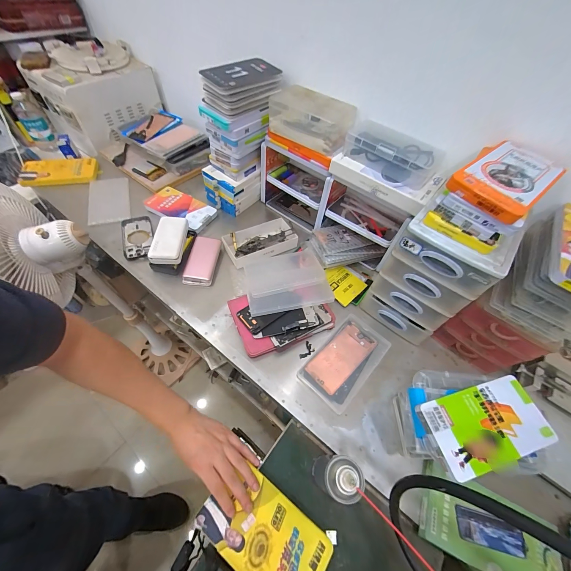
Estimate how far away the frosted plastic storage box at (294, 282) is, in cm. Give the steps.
Endpoints: (246, 290), (326, 275)
Real span: about 19.1 cm
Span in the image = sqrt((326 - 246)^2 + (290 - 275)^2) = 81 px
Focal length: about 250 px
Depth = focal length * real span / span in the image = 250 * 19.1 / 81 = 59.0 cm
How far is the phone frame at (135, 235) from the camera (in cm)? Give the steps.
Endpoints: (137, 217), (137, 259)
Real span: about 11.2 cm
Span in the image = 259 - 217 = 42 px
Depth = focal length * real span / span in the image = 250 * 11.2 / 42 = 66.7 cm
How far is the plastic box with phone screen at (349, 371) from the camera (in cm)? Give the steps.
Endpoints: (371, 328), (316, 394)
Real span: about 17.7 cm
Span in the image = sqrt((371 - 316)^2 + (394 - 328)^2) = 86 px
Depth = focal length * real span / span in the image = 250 * 17.7 / 86 = 51.5 cm
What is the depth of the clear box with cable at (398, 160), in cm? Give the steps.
Endpoints: (346, 138), (433, 175)
Real span: about 19.3 cm
Span in the image = sqrt((433 - 346)^2 + (175 - 138)^2) = 95 px
Depth = focal length * real span / span in the image = 250 * 19.3 / 95 = 50.8 cm
